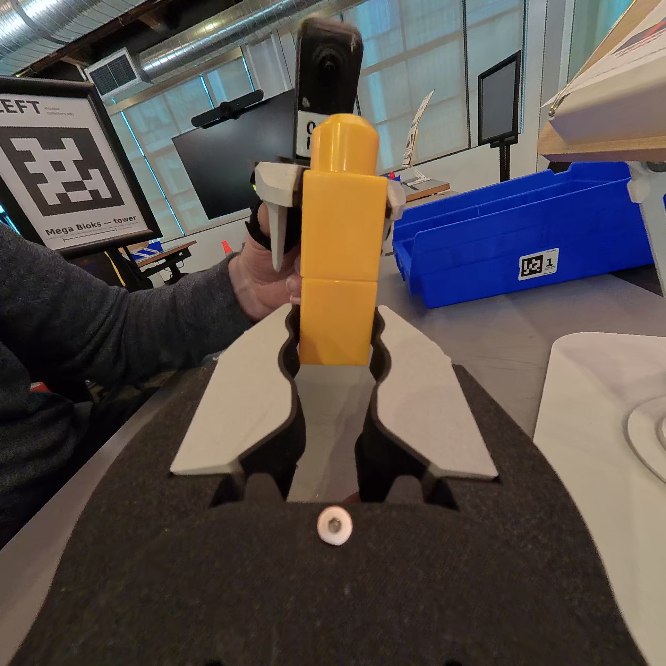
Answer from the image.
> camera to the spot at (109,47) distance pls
3.537 meters
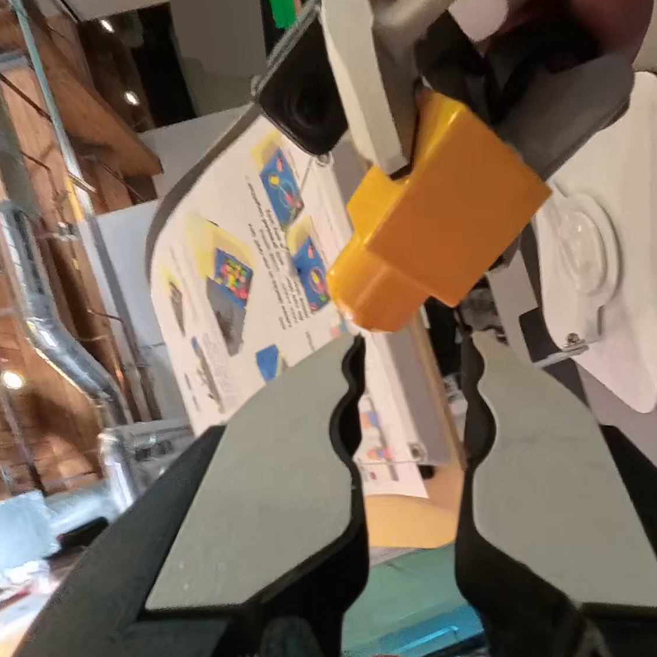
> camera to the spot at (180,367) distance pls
0.588 meters
